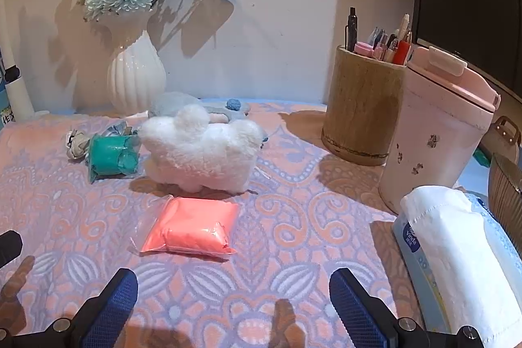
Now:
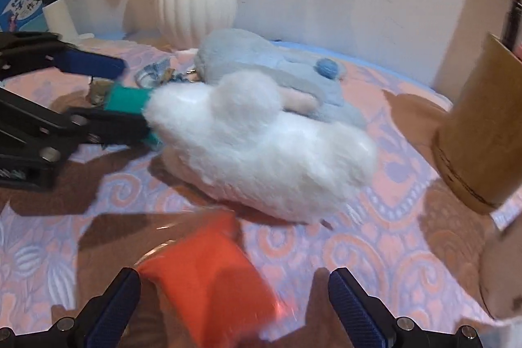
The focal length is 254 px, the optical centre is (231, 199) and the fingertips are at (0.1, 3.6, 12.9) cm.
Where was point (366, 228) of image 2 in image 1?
[280, 189]
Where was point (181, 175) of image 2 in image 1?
[157, 176]
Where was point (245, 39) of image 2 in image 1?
[179, 97]
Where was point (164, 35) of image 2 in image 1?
[115, 106]
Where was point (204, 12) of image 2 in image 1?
[145, 83]
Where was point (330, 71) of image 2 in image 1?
[235, 106]
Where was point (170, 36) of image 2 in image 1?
[120, 105]
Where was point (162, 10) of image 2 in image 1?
[114, 84]
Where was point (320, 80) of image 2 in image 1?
[229, 112]
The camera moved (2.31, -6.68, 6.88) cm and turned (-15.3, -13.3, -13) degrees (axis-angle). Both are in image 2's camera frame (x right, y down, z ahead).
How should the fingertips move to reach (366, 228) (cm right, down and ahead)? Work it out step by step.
In image 1: (280, 189)
Lens distortion: large, but it mostly cancels out here
Corrected for the turn = (280, 189) rotated by (15.3, 13.3, 13) degrees = (358, 136)
Parallax in y = 136 − 228 = -92 px
Pixels from centre = 136 − 199 = -63 px
Depth = (focal length × move down − pixels from centre × move ahead) / parallax = (254 × (-6.68) − (-63) × 6.88) / (-92) = (-1696.72 − (-433.44)) / (-92) = -1263.28 / (-92) = 13.7 cm
Right of the camera ≈ 8.1 cm
Down from the camera ≈ 1.8 cm
From the fingertips = (right, down, depth) − fingertips = (8.1, 1.8, 13.7) − (0.1, 3.6, 12.9) = (8.0, -1.8, 0.8) cm
Would the fingertips close on that exact spot? no
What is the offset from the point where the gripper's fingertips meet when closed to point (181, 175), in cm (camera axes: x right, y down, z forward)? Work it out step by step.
In image 1: (157, 176)
Lens distortion: small
Corrected for the turn = (157, 176) rotated by (15.3, 13.3, 13) degrees = (230, 96)
Parallax in y = 96 − 175 = -79 px
Pixels from centre = 96 − 199 = -103 px
Depth = (focal length × move down − pixels from centre × move ahead) / parallax = (254 × (-6.68) − (-103) × 6.88) / (-79) = (-1696.72 − (-708.64)) / (-79) = -988.08 / (-79) = 12.5 cm
Right of the camera = (x − centre x) × depth / focal length = (181 − 231) × 12.5 / 254 = -2.5 cm
Down from the camera = (y − centre y) × depth / focal length = (175 − 199) × 12.5 / 254 = -1.2 cm
From the fingertips = (right, down, depth) − fingertips = (-2.5, -1.2, 12.5) − (0.1, 3.6, 12.9) = (-2.6, -4.8, -0.4) cm
Would the fingertips close on that exact spot? no
